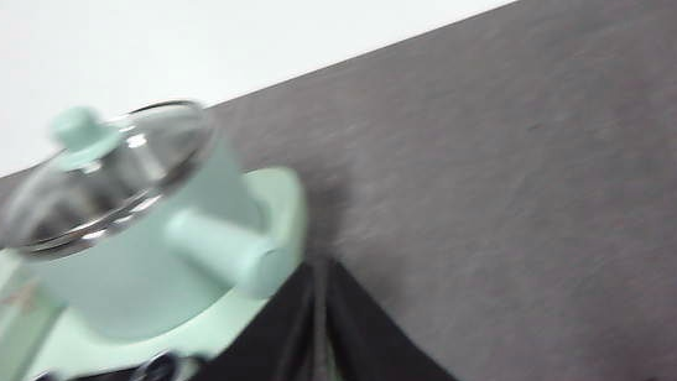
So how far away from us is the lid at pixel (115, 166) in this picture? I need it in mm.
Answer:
I'd say 371 mm.
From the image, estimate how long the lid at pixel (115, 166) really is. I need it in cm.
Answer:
About 14.5 cm, I think.
